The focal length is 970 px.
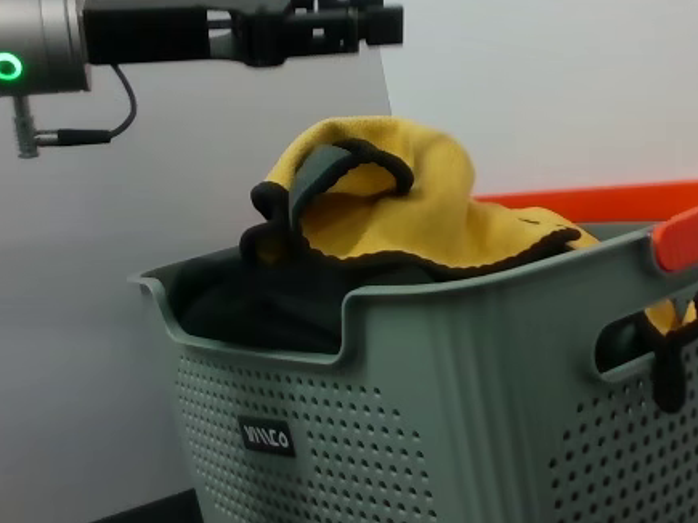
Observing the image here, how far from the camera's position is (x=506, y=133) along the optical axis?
729 mm

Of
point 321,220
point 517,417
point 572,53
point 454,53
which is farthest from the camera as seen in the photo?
point 454,53

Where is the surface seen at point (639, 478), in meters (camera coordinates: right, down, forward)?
(0.143, 0.107, 0.478)

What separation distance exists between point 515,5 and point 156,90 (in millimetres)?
278

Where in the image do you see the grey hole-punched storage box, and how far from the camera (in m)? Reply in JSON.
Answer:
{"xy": [472, 430], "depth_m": 0.434}

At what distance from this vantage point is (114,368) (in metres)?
0.75

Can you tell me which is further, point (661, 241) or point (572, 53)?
point (572, 53)

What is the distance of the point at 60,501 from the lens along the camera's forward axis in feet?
2.44

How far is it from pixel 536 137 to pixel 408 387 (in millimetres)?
314

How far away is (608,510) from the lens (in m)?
0.47

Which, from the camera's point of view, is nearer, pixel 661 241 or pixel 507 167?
pixel 661 241

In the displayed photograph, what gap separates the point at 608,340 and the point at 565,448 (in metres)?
0.06

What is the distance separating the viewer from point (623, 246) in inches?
17.64

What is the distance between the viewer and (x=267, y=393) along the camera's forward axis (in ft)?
1.76

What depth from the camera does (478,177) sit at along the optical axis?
0.77m

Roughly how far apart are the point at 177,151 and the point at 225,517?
0.29 m

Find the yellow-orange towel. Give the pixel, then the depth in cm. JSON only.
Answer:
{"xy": [398, 198], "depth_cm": 50.9}

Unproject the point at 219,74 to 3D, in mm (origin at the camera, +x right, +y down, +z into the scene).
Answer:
(-103, -148, 774)

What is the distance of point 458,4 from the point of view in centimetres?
74.3
